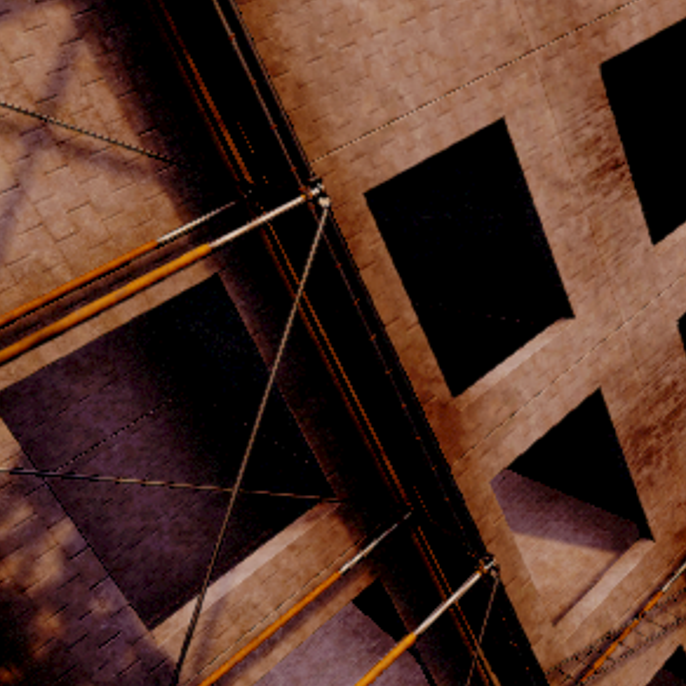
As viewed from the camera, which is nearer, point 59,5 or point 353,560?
point 59,5

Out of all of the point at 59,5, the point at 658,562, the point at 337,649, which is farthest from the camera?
the point at 337,649

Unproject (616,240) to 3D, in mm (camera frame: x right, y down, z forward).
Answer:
(3861, -1434, 10024)

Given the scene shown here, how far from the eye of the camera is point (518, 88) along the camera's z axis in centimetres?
890

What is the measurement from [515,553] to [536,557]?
3176 millimetres

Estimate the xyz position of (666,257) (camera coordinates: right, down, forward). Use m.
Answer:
(4.82, -1.27, 10.54)

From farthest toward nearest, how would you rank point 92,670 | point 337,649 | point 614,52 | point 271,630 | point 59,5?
1. point 337,649
2. point 614,52
3. point 271,630
4. point 92,670
5. point 59,5

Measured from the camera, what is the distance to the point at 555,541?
42.2 ft

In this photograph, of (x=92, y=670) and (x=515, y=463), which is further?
(x=515, y=463)

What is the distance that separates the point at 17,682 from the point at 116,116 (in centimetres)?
507

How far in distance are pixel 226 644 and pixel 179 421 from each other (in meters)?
8.19

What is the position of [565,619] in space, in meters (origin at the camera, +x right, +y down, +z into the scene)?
(3.28, 3.98, 10.85)

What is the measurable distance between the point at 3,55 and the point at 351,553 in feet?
19.6

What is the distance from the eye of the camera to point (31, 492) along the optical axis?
7.11 m

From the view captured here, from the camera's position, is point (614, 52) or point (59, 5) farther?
point (614, 52)

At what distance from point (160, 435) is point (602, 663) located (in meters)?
9.34

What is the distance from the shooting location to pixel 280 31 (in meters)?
7.48

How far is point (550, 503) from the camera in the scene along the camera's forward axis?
13.8m

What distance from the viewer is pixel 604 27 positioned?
30.9 ft

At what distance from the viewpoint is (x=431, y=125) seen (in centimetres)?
841

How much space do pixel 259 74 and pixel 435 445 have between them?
3.52 m

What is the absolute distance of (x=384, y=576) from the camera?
896cm

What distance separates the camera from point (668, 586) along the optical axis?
437 inches
